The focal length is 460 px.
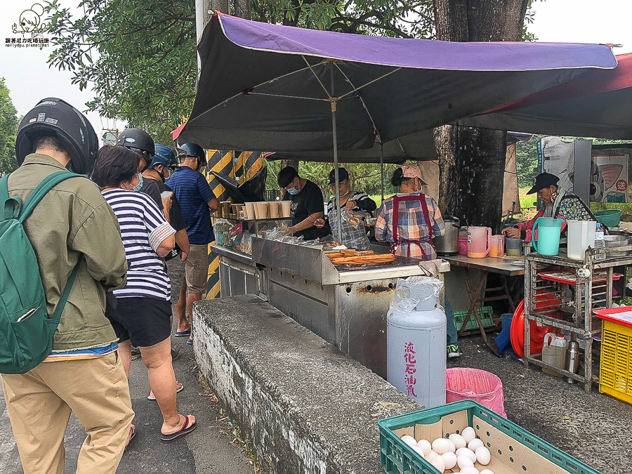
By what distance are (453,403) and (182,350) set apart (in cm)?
377

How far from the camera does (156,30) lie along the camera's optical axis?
8750mm

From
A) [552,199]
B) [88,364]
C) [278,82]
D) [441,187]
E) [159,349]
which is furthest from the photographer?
[441,187]

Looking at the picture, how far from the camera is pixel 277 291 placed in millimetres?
4117

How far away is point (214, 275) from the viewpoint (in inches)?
268

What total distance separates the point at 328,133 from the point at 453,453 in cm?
469

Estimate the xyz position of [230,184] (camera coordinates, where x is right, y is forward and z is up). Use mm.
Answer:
(-1047, 5648, 647)

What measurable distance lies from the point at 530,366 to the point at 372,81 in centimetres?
279

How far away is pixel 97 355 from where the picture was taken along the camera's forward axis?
1.96 metres

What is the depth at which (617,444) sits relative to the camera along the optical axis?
276 cm

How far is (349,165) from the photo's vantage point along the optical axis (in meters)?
20.3

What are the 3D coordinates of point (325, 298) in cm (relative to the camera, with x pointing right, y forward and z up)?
(7, 323, -43)

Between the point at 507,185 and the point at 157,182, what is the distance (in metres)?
11.2

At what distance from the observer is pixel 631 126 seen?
5250mm

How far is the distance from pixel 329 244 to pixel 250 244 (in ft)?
4.53

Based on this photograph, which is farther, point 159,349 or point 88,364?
point 159,349

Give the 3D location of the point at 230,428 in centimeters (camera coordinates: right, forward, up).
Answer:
(-61, 328, -137)

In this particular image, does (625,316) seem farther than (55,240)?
Yes

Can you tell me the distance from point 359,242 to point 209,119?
6.82 ft

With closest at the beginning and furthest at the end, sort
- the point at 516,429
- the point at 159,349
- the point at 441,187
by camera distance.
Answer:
1. the point at 516,429
2. the point at 159,349
3. the point at 441,187

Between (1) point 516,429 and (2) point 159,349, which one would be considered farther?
(2) point 159,349

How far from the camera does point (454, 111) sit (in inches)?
164

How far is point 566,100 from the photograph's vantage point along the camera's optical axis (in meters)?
4.48
